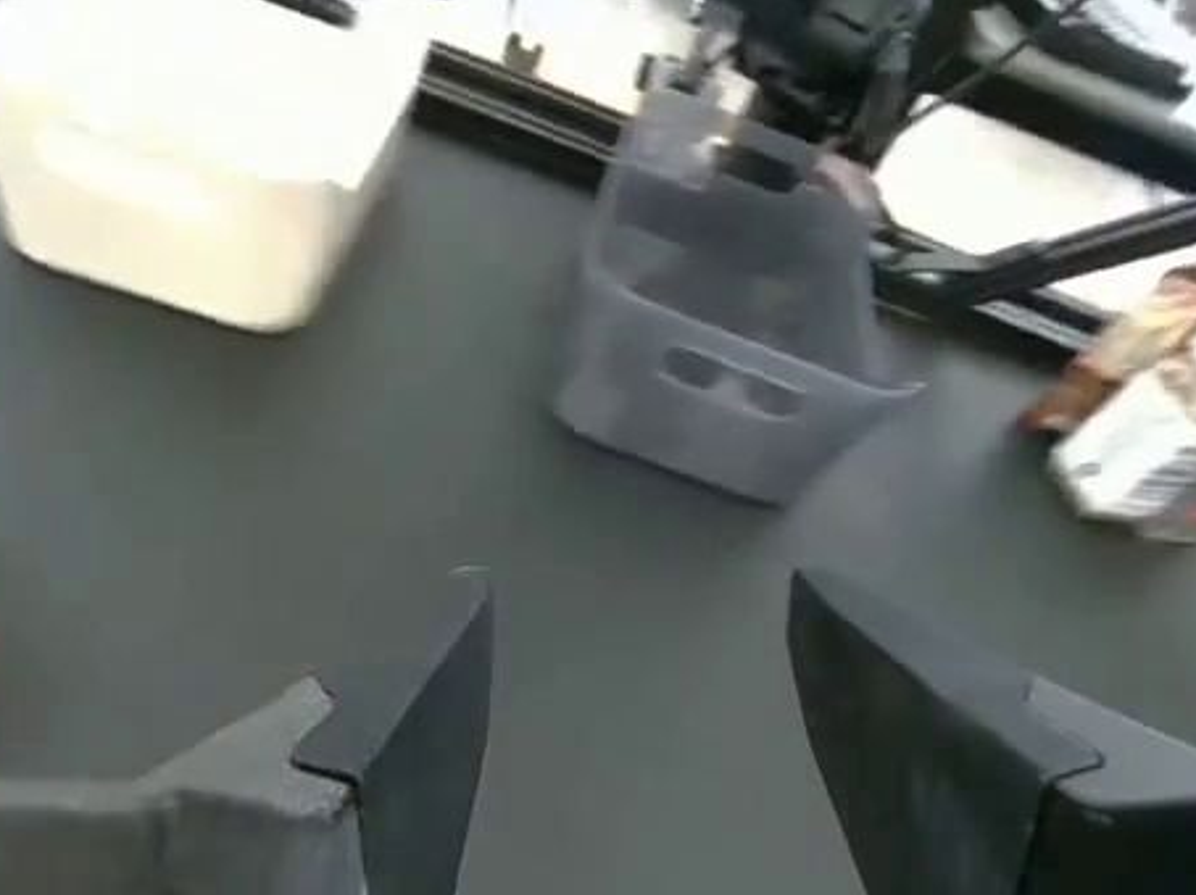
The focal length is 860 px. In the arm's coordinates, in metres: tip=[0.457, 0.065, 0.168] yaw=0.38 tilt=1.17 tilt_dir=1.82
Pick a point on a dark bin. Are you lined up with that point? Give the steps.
Dark bin: at (725, 359)
Where the gripper would land, going straight down: below the image
Offset right in the image ≈ 0.080 m
Offset up in the image ≈ 0.196 m
Image right, in the arm's axes = (cos(yaw), sin(yaw)) = (cos(0.38), sin(0.38)) = (0.929, 0.371)
Image up, in the arm's axes = (-sin(yaw), cos(yaw)) = (-0.371, 0.929)
Move = offset right × image right + offset up × image up = 0.080 × (0.929, 0.371) + 0.196 × (-0.371, 0.929) = (0.002, 0.212) m
Goal = tip + move = (0.457, 0.065) + (0.002, 0.212) = (0.459, 0.277) m
Distance to move = √(0.002² + 0.212²) = 0.212 m
Lined up (within 0.02 m)? 0.212 ≥ 0.02, so no
